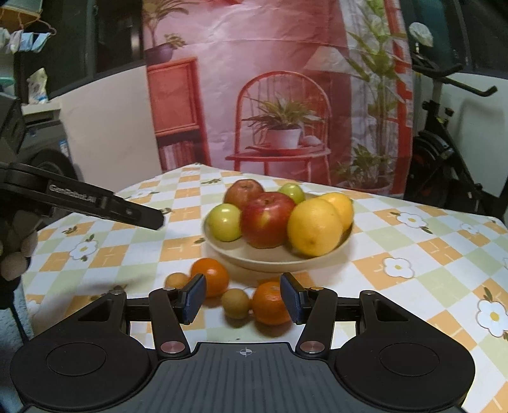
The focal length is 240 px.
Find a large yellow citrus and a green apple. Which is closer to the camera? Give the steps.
Large yellow citrus: at (314, 225), depth ≈ 20.8 cm
Green apple: at (223, 220), depth ≈ 28.2 cm
Compare the depths: 20.8 < 28.2
Closer: large yellow citrus
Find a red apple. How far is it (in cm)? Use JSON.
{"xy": [263, 218], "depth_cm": 24.7}
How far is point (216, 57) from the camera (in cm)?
75.6
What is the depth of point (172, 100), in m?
0.816
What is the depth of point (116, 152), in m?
1.157
